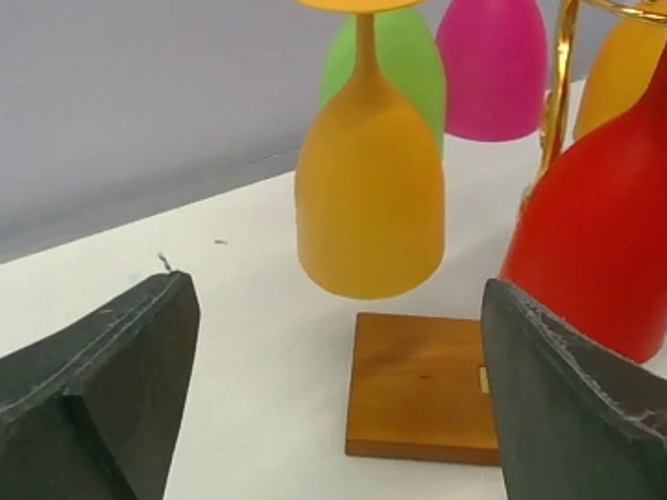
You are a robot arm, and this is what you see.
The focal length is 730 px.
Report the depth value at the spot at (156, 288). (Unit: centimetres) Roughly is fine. About 13 cm
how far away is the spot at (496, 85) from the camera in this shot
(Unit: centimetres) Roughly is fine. About 46 cm
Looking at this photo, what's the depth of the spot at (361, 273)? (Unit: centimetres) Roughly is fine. About 37 cm
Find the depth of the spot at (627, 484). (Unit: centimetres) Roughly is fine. About 7 cm
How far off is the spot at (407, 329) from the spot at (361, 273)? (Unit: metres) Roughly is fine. About 0.20 m
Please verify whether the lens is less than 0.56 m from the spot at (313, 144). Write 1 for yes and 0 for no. 1
